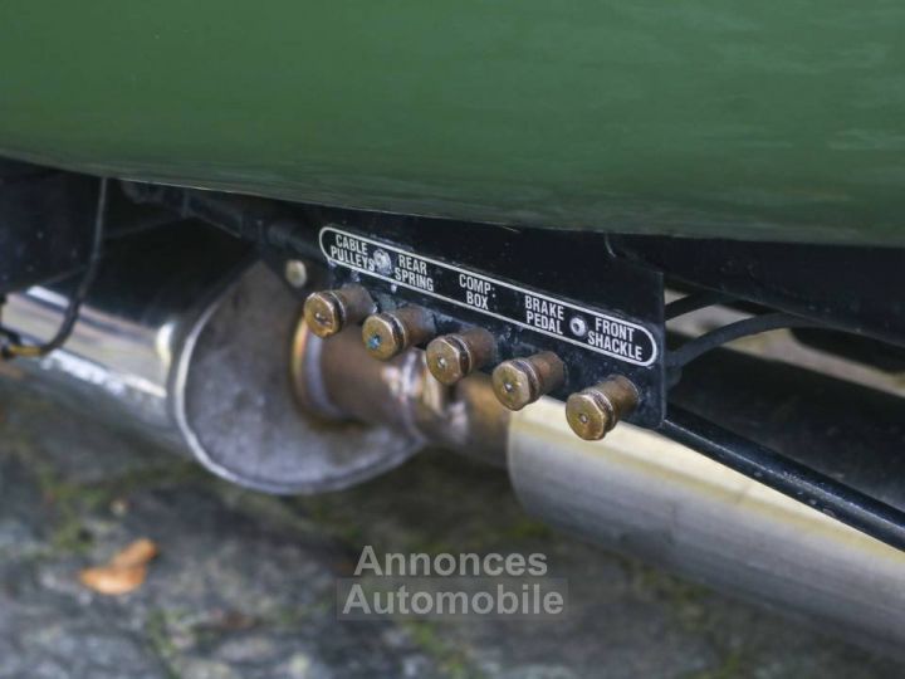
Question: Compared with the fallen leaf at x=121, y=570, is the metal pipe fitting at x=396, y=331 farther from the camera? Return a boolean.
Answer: false

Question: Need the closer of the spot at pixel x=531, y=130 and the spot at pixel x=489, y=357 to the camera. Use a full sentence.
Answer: Of the two, the spot at pixel x=531, y=130 and the spot at pixel x=489, y=357, the one nearest the camera is the spot at pixel x=531, y=130.

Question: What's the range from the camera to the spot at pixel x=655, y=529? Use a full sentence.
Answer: The distance between the lens and the spot at pixel x=655, y=529 is 0.869 meters.

